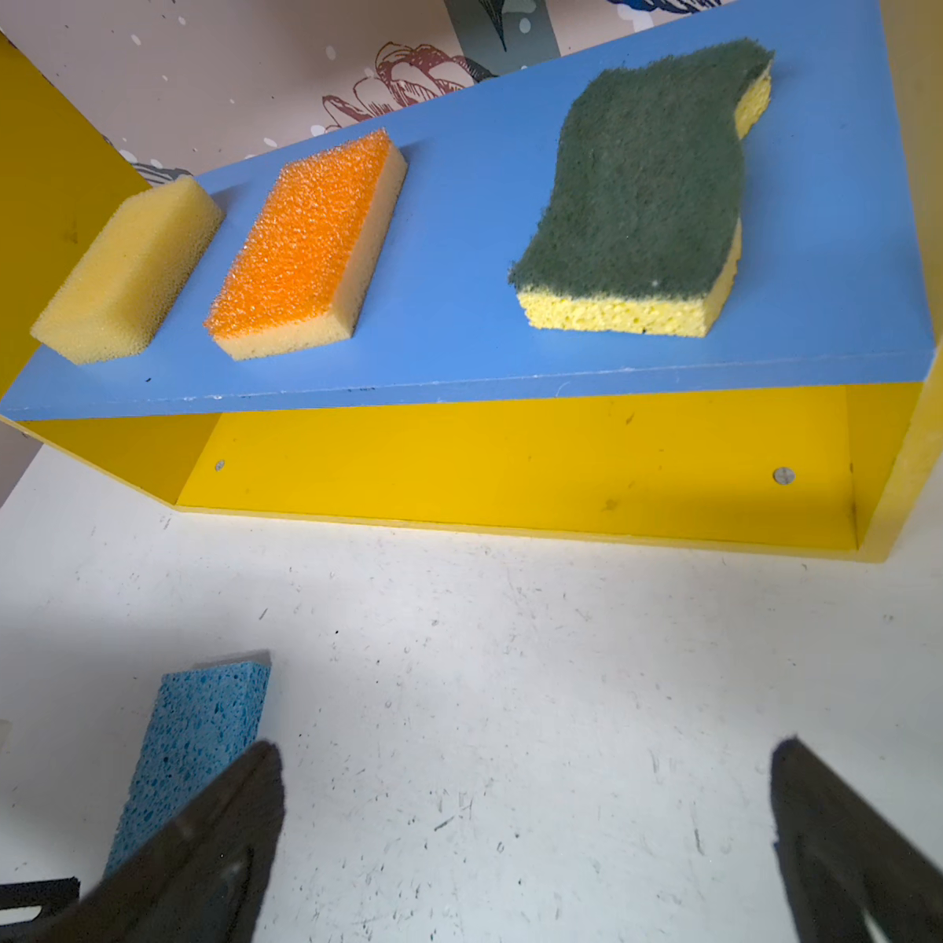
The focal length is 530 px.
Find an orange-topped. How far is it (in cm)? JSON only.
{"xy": [285, 306], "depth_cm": 22.9}
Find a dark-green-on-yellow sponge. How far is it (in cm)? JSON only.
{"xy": [631, 257], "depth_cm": 16.3}
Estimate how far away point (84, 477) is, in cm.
53.8
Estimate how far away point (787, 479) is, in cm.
27.0
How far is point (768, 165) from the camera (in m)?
0.19
